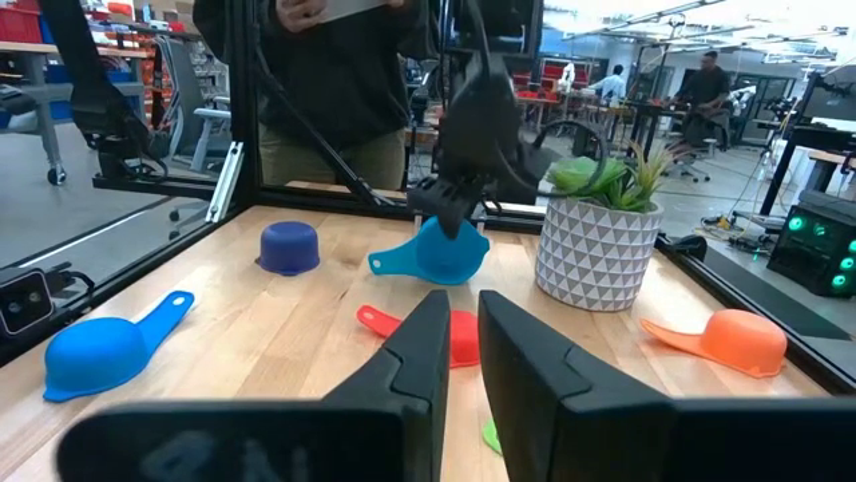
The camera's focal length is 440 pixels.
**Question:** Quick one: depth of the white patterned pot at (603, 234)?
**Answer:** Measured from the camera, the white patterned pot at (603, 234) is 481 mm away.

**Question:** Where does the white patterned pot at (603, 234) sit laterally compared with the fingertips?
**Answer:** For the fingers to line up with the white patterned pot at (603, 234), the hand should shift 182 mm to the right.

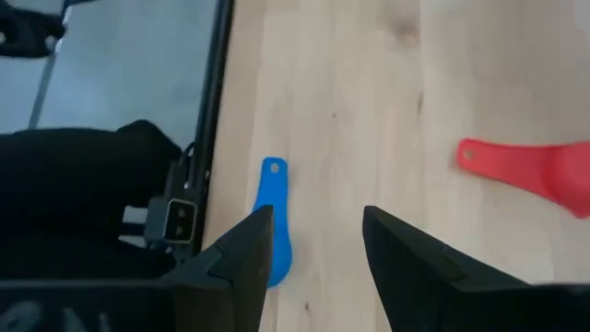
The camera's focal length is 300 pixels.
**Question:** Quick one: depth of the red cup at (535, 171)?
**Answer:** Measured from the camera, the red cup at (535, 171) is 259 mm away.

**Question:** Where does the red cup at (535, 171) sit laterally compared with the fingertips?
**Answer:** For the fingers to line up with the red cup at (535, 171), the hand should shift 198 mm to the right.

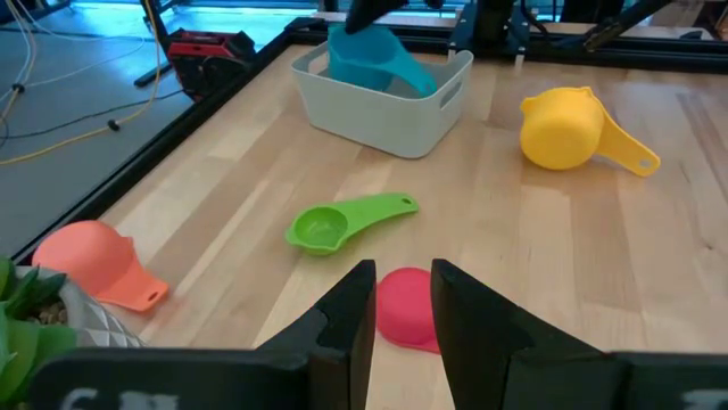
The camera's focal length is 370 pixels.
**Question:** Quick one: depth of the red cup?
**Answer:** Measured from the camera, the red cup is 270 mm away.

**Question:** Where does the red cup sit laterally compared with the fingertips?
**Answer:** For the fingers to line up with the red cup, the hand should shift 17 mm to the right.

